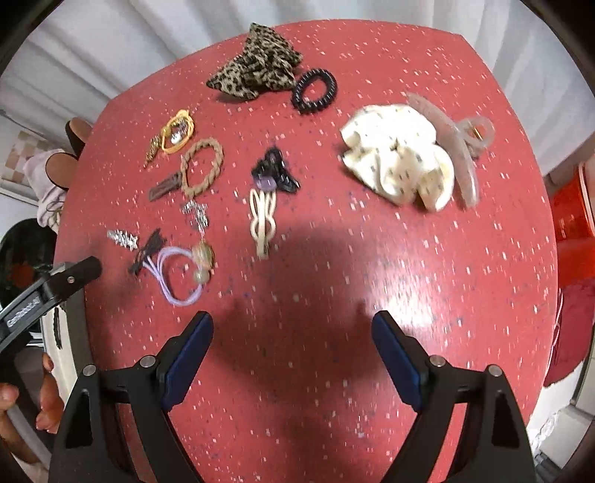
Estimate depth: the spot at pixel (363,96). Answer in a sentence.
The estimated depth of the spot at pixel (363,96) from the camera is 17.1 centimeters.
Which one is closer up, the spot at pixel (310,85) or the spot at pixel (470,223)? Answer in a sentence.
In the comparison between the spot at pixel (310,85) and the spot at pixel (470,223), the closer to the camera is the spot at pixel (470,223).
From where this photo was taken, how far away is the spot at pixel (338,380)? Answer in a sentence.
The depth at the spot at pixel (338,380) is 14.2 centimeters.
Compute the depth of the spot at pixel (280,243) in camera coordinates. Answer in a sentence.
The distance between the lens and the spot at pixel (280,243) is 16.7 centimeters.
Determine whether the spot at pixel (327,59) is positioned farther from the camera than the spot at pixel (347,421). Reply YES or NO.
YES.
